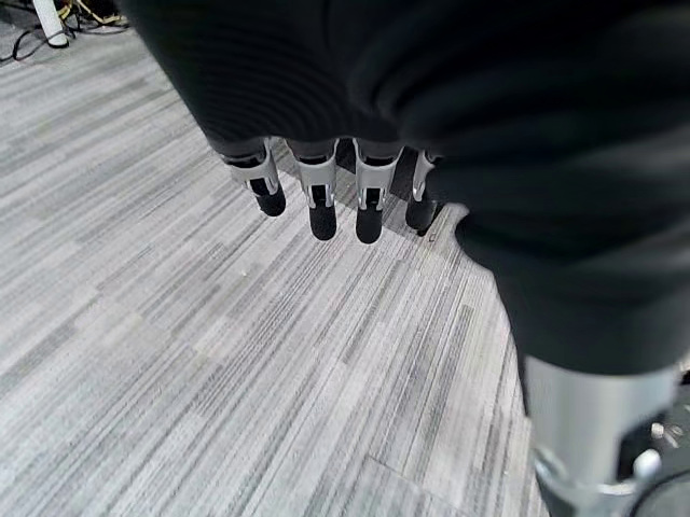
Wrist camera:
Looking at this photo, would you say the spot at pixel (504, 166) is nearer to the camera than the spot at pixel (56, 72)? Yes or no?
yes
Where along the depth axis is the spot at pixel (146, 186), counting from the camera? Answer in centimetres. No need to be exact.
72 centimetres
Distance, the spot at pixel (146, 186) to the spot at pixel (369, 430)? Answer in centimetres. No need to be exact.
66 centimetres
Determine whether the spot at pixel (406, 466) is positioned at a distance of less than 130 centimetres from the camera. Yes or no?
yes
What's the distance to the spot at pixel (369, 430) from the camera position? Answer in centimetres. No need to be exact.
57 centimetres
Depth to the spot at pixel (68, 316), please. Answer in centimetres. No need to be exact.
55 centimetres
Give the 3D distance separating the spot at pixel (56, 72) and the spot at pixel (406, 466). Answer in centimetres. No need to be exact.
117 centimetres
